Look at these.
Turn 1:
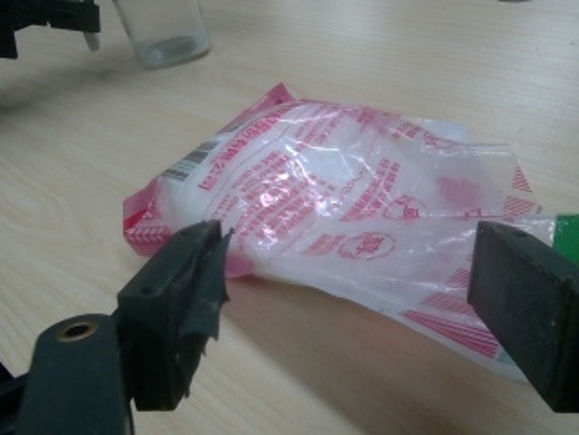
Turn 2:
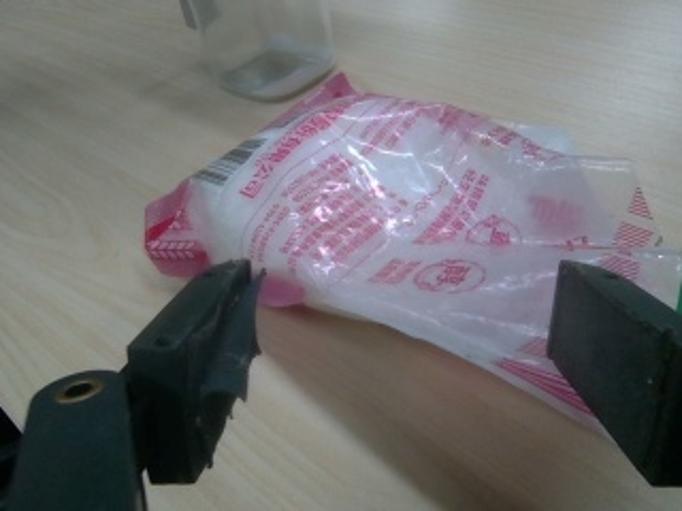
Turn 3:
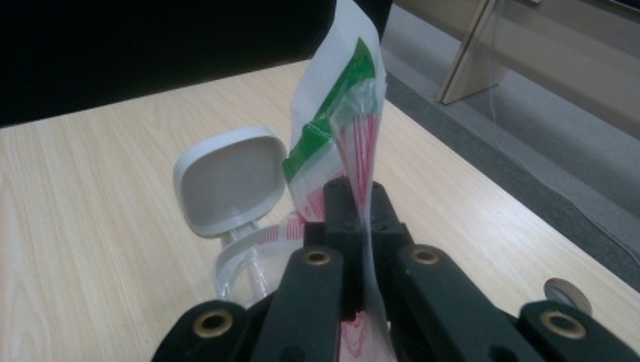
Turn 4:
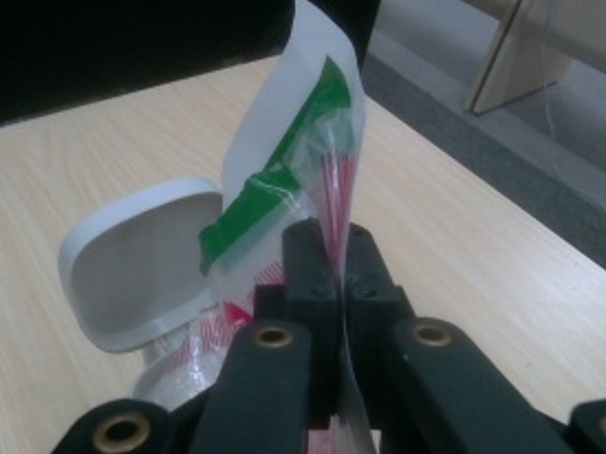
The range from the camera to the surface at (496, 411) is 56 mm.
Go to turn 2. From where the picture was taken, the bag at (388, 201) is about 166 mm away.
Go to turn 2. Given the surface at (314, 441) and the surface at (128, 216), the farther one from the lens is the surface at (128, 216).
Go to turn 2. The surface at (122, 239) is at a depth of 227 mm.
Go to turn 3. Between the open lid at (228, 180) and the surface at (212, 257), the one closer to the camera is the open lid at (228, 180).
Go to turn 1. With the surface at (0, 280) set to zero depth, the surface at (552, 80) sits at 55 mm.
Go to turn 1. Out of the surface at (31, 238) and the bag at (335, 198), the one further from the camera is the surface at (31, 238).
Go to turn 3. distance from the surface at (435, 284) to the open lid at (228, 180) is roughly 169 mm
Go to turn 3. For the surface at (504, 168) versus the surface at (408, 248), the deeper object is the surface at (504, 168).
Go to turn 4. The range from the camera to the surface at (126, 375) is 306 mm.
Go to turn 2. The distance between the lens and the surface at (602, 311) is 81 mm.
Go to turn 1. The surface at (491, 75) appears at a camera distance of 294 mm.
